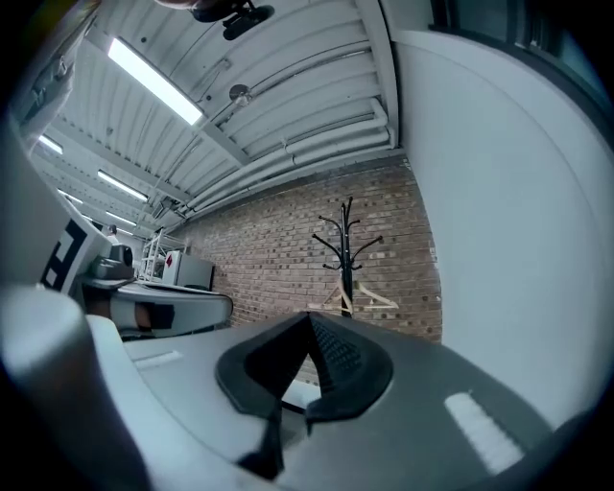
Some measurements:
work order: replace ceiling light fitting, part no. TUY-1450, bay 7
Q1. At what distance from the camera does the rack at (x=345, y=253) appear?
A1. about 0.75 meters

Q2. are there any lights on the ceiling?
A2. yes, there are

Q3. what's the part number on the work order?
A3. TUY-1450

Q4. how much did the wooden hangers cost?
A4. i can't tell what they cost from a photo.

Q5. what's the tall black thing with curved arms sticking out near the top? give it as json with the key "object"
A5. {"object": "coat rack"}

